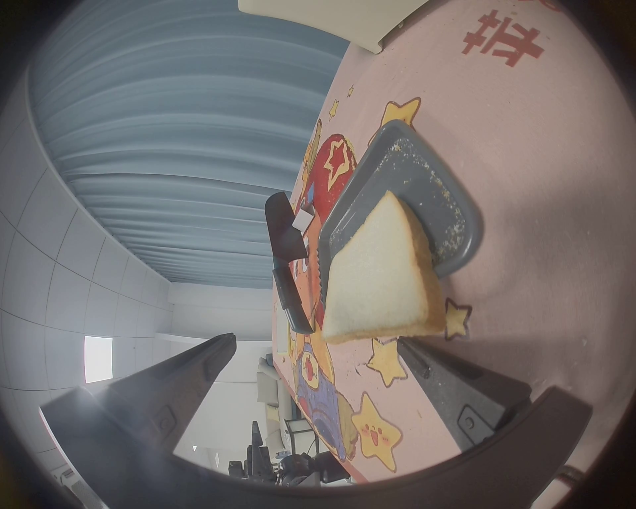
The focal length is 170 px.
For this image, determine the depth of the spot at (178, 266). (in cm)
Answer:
The camera is 232.0cm from the spot at (178, 266).
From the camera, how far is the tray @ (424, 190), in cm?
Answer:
7.9cm or so.
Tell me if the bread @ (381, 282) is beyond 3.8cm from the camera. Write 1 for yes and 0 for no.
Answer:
1
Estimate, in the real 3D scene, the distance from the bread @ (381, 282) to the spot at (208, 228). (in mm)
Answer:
That's roughly 1809mm.
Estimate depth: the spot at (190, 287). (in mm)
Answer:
The depth is 3194mm.
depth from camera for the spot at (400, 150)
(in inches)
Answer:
I'd estimate 3.7in.
